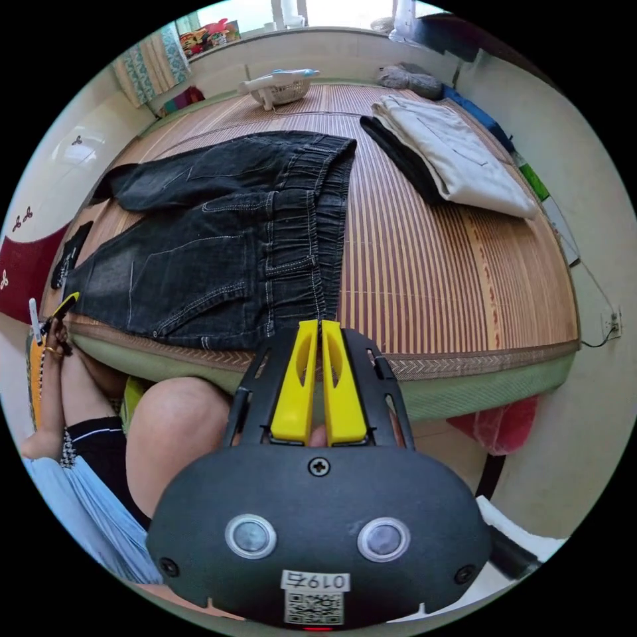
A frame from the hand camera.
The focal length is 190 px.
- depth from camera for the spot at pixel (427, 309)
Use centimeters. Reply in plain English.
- It's about 24.4 cm away.
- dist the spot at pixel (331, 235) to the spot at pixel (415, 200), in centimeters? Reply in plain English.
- Looks like 20.0 cm.
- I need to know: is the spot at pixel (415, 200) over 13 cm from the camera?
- Yes
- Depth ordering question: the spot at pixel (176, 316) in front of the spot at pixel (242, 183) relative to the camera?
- Yes
